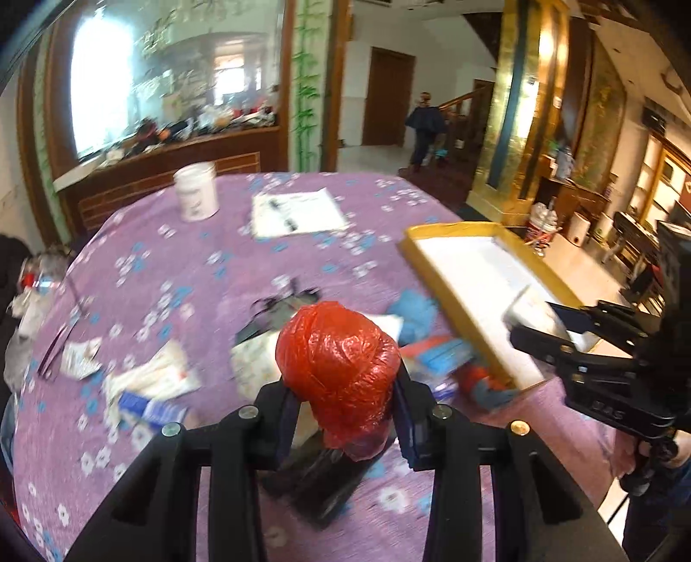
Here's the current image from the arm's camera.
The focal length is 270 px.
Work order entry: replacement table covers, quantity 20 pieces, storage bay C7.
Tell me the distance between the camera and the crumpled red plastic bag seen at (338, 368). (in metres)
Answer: approximately 0.09 metres
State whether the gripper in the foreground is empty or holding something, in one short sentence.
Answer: The gripper is holding something.
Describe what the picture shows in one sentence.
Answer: A black gripper holds a crumpled red plastic bundle over a cluttered table with a purple floral cloth, in a room where a person is near a staircase in the background.
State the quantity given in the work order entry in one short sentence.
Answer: The quantity is 20 pieces.
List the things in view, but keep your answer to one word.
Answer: Clutter
